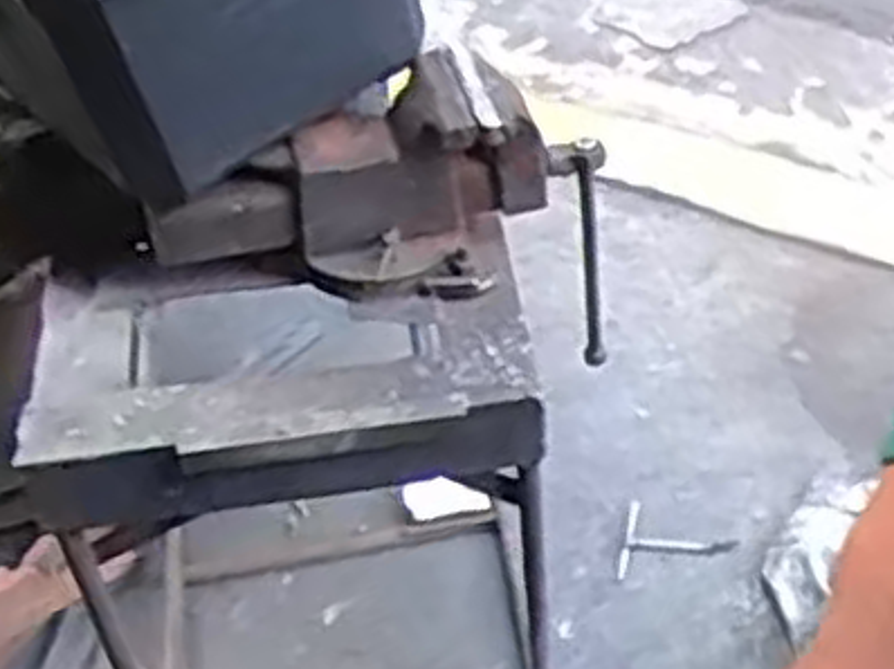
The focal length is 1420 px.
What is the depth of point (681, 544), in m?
1.61
